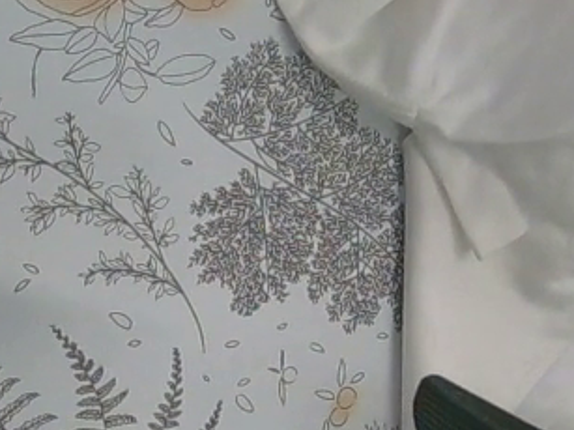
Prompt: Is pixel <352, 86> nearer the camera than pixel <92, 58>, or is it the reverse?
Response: pixel <92, 58>

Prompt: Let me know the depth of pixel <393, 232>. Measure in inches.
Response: approximately 11.4 inches

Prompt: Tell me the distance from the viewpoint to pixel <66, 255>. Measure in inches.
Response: approximately 8.3 inches

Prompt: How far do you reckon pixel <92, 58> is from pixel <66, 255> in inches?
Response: approximately 2.2 inches

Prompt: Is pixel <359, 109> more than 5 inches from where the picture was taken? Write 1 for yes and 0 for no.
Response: 1

